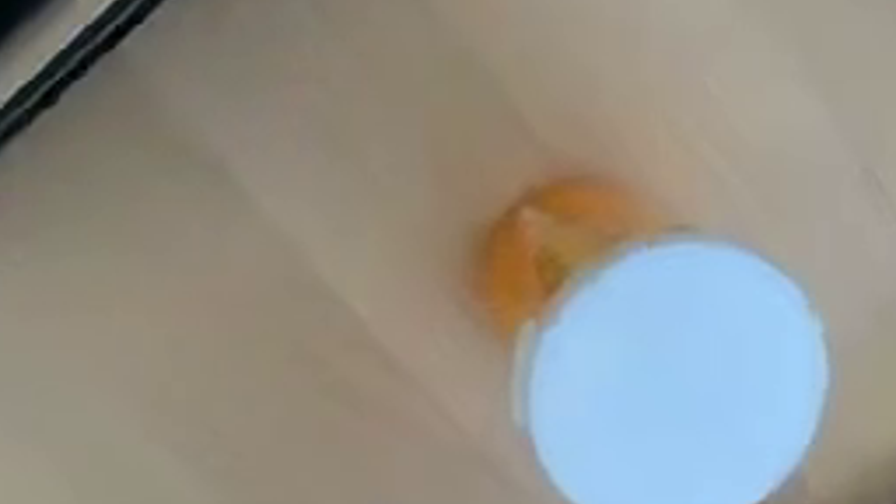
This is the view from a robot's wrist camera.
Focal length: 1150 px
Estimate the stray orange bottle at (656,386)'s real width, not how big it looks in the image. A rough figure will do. I'd say 4 cm.
